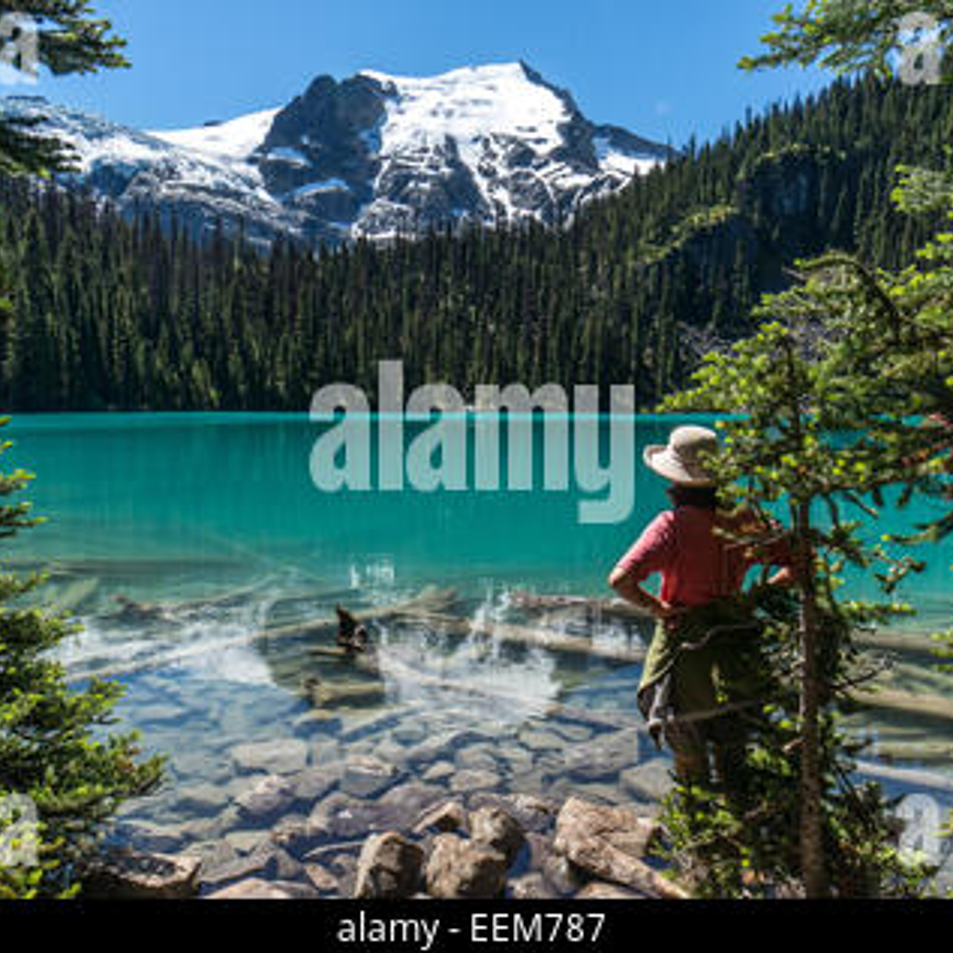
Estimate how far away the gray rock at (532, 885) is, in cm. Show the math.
Edges: (507, 889), (556, 890)
Physical size ≈ 34.8 cm
Size in pixels = sqrt((556 - 507)^2 + (890 - 889)^2) = 49 px
Focal length ≈ 690 px
Depth = focal length * physical size / size in pixels = 690 * 34.8 / 49 = 490.0 cm
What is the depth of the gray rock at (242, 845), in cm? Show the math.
Edges: (218, 844), (271, 842)
Physical size ≈ 42.9 cm
Size in pixels = sqrt((271 - 218)^2 + (844 - 842)^2) = 53 px
Depth = focal length * physical size / size in pixels = 690 * 42.9 / 53 = 558.5 cm
